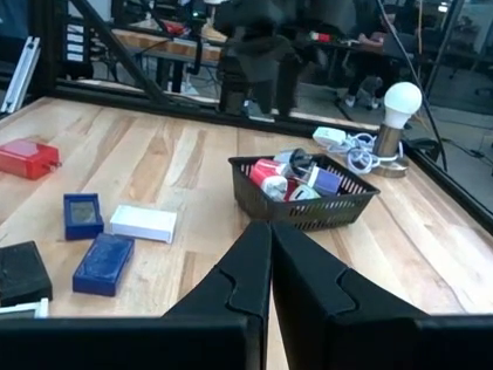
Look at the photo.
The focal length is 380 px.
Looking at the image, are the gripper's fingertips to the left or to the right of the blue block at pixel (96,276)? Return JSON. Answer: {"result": "right"}
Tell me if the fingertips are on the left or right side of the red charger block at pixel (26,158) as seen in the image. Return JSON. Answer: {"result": "right"}
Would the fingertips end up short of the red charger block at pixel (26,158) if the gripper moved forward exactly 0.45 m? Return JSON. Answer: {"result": false}
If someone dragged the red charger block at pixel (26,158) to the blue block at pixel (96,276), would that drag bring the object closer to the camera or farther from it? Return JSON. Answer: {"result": "closer"}
